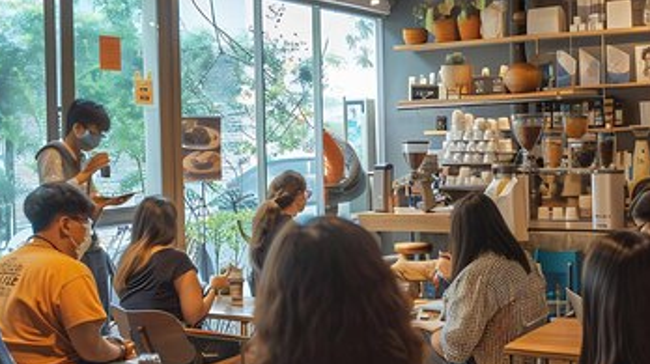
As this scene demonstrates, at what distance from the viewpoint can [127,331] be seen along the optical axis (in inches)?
169

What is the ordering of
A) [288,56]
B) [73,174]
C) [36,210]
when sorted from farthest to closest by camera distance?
[288,56]
[73,174]
[36,210]

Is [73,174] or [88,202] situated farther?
[73,174]

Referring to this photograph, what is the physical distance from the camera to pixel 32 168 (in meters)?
6.19

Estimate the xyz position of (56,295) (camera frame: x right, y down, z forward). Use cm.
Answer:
(-95, 40, 355)

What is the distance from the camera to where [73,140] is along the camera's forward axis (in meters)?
5.77

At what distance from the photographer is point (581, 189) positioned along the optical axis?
633cm

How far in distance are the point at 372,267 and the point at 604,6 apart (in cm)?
775

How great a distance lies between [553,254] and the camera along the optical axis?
594cm

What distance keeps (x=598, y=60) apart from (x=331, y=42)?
2536mm

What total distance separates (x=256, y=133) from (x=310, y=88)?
3.30 feet

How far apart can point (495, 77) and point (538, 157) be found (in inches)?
67.0

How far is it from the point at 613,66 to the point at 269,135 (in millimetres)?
3111

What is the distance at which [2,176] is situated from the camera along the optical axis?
604 centimetres

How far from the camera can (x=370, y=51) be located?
10177 millimetres

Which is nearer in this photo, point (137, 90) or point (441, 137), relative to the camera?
point (137, 90)

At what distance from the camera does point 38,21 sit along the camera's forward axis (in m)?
6.18

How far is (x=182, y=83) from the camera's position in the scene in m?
7.49

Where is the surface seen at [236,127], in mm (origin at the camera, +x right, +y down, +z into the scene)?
(-739, -453, 8267)

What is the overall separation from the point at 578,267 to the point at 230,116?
3.42 m

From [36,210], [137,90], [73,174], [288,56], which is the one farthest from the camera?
[288,56]

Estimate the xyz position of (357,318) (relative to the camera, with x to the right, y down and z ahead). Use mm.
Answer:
(50, 208, 1499)

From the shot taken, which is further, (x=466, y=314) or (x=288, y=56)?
(x=288, y=56)
